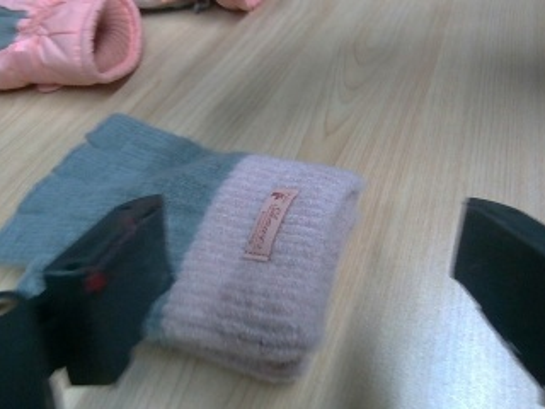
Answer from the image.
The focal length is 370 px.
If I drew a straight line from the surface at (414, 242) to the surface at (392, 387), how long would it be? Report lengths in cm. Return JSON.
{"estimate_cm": 6.2}
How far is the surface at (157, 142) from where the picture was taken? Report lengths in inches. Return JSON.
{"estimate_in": 7.9}
